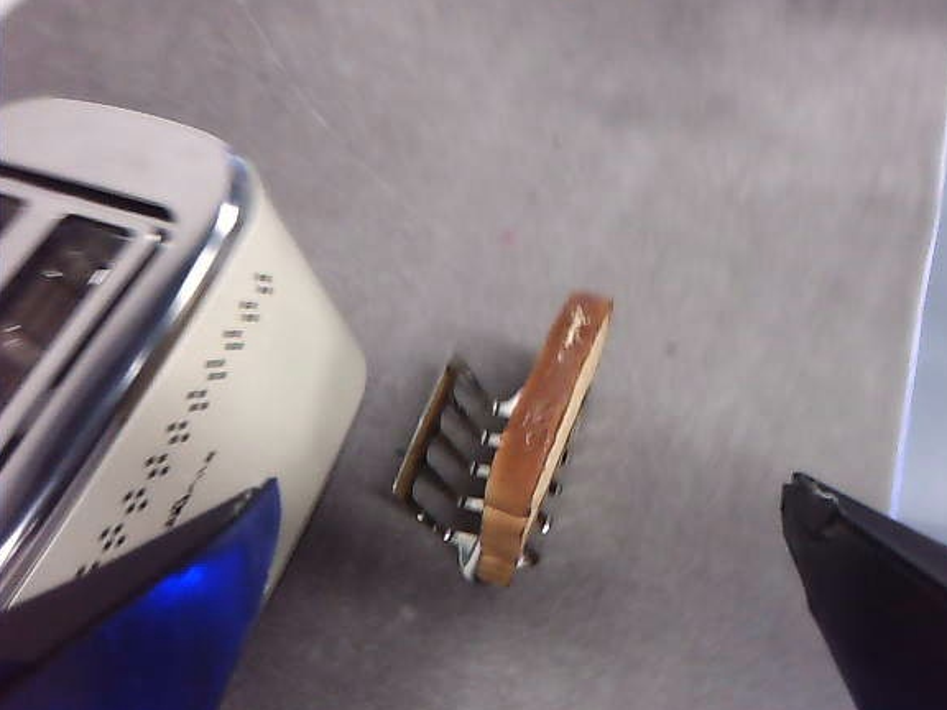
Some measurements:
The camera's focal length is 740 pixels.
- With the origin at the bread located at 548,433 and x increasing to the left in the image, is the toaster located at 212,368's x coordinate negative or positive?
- Positive
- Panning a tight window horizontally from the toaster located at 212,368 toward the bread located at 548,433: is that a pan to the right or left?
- Right
